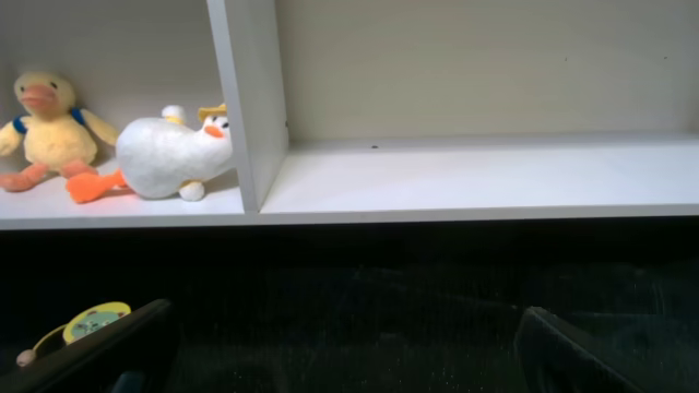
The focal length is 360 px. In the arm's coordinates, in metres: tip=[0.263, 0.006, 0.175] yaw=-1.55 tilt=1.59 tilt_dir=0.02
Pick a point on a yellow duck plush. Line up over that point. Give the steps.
Yellow duck plush: at (59, 142)
Going straight down, the gripper lands: below the picture
Error right in the picture ≈ -0.319 m
Error up in the picture ≈ 0.290 m
Picture right, in the arm's axes = (cos(yaw), sin(yaw)) = (cos(-1.55), sin(-1.55)) = (0.021, -1.000)
Picture up, in the arm's axes = (-sin(yaw), cos(yaw)) = (1.000, 0.021)
Move = error right × picture right + error up × picture up = -0.319 × (0.021, -1.000) + 0.290 × (1.000, 0.021) = (0.283, 0.325) m
Goal = tip + move = (0.263, 0.006) + (0.283, 0.325) = (0.546, 0.331) m
Length of the move = √(0.283² + 0.325²) = 0.431 m
Lined up before moving (within 0.02 m)? 0.431 ≥ 0.02, so no
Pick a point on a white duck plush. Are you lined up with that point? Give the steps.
White duck plush: at (170, 156)
Going straight down, the gripper lands: below the picture
Error right in the picture ≈ -0.170 m
Error up in the picture ≈ 0.236 m
Picture right, in the arm's axes = (cos(yaw), sin(yaw)) = (cos(-1.55), sin(-1.55)) = (0.021, -1.000)
Picture up, in the arm's axes = (-sin(yaw), cos(yaw)) = (1.000, 0.021)
Move = error right × picture right + error up × picture up = -0.170 × (0.021, -1.000) + 0.236 × (1.000, 0.021) = (0.232, 0.175) m
Goal = tip + move = (0.263, 0.006) + (0.232, 0.175) = (0.495, 0.181) m
Length of the move = √(0.232² + 0.175²) = 0.291 m
Lined up (within 0.02 m)? 0.291 ≥ 0.02, so no
